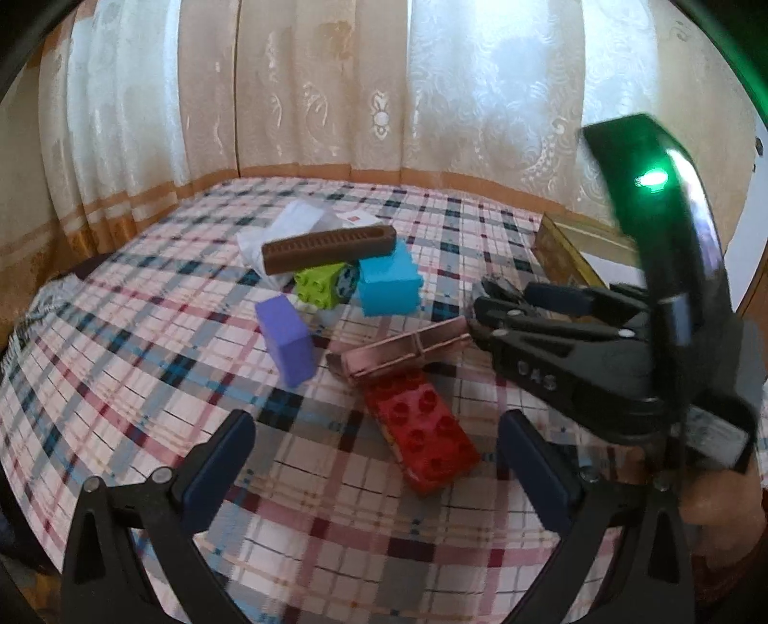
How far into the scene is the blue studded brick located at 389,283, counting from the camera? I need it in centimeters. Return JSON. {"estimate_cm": 19.7}
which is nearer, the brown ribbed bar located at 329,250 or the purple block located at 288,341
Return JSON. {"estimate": "purple block"}
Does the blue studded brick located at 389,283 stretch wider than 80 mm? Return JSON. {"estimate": false}
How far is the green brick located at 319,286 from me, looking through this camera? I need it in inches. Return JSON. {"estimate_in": 7.8}
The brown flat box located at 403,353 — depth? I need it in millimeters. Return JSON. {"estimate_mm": 143}
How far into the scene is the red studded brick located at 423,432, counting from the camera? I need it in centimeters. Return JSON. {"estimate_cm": 12.8}
